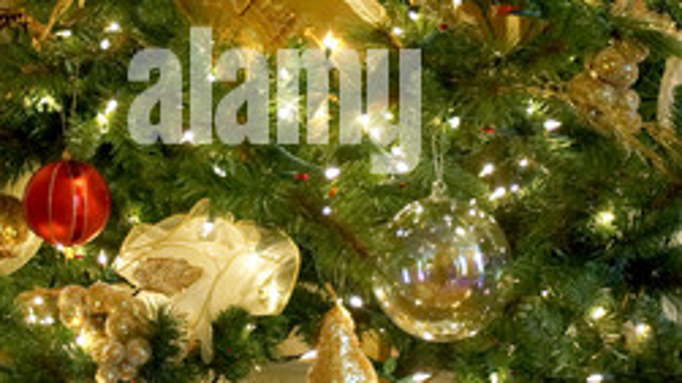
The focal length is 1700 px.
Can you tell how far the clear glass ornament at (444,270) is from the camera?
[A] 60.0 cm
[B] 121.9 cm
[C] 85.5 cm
B
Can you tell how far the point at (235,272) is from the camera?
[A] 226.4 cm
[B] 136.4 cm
B
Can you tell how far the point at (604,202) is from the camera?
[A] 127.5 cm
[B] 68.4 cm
A
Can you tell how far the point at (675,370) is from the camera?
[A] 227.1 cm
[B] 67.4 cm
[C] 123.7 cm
C
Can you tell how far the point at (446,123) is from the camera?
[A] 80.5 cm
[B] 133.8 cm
B
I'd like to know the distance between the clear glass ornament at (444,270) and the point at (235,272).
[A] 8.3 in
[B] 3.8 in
A
